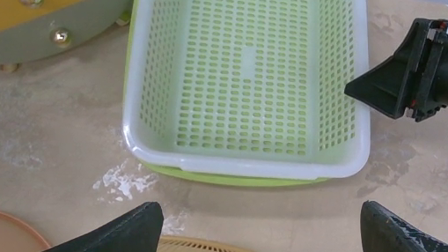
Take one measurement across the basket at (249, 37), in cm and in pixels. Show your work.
True span ≈ 27.2 cm
Edge pixels: (129, 55), (367, 55)
Span in pixels = 367 - 129 = 238 px
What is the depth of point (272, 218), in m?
0.493
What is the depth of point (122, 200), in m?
0.465
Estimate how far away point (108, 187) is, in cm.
46.7
